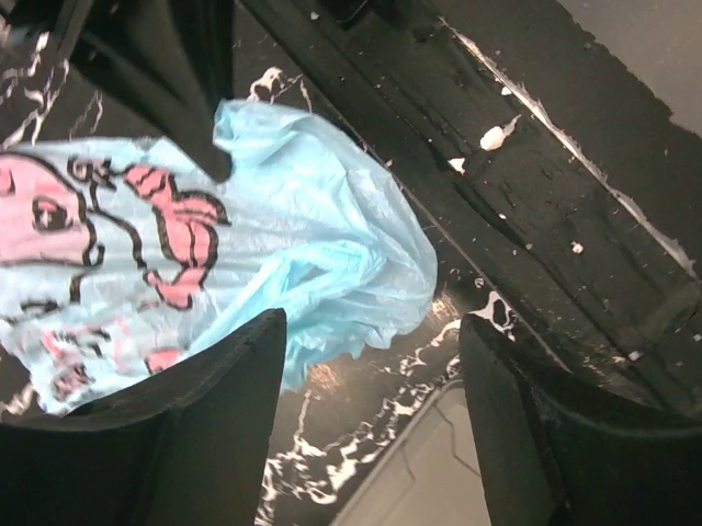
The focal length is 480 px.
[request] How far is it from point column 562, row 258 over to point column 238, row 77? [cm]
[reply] 27.2 centimeters
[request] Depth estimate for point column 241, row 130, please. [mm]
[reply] 210 millimeters
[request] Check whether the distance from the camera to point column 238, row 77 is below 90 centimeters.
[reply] Yes
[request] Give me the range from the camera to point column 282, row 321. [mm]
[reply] 144 millimeters
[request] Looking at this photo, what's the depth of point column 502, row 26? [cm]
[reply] 30.3 centimeters
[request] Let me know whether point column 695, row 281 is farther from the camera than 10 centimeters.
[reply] Yes
